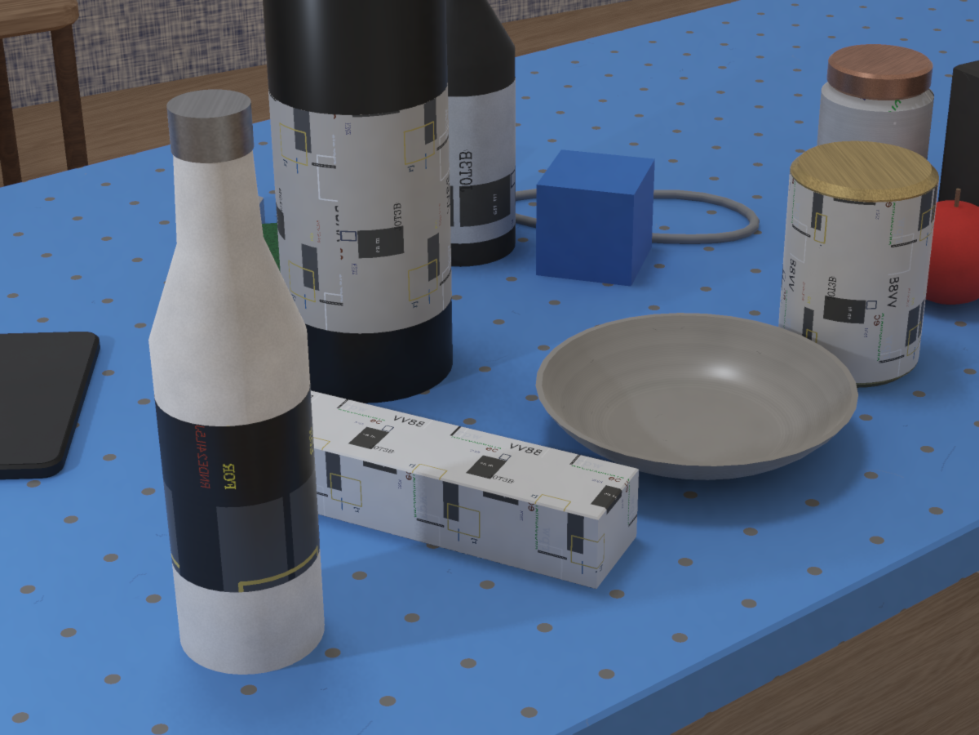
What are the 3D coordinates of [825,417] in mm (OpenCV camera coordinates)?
(162, 24, 893)

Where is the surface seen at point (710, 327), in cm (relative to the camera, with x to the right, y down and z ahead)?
(11.5, -2.1, 96.0)

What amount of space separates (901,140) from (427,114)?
0.308 meters

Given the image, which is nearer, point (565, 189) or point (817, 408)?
point (817, 408)

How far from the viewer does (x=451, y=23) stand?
3.382 feet

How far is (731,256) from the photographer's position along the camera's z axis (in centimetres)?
109.8

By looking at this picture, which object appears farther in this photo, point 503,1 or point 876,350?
point 503,1

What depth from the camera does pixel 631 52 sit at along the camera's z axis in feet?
4.708

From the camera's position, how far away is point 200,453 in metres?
0.697

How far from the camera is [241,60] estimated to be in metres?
3.548

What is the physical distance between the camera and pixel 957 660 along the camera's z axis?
188.9 cm

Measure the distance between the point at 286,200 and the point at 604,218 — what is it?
21.5 centimetres

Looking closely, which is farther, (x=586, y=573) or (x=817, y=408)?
(x=817, y=408)

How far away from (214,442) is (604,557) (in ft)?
0.625

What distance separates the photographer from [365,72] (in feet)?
2.821

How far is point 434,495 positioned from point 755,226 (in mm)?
391

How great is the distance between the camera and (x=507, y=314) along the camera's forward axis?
1031 millimetres
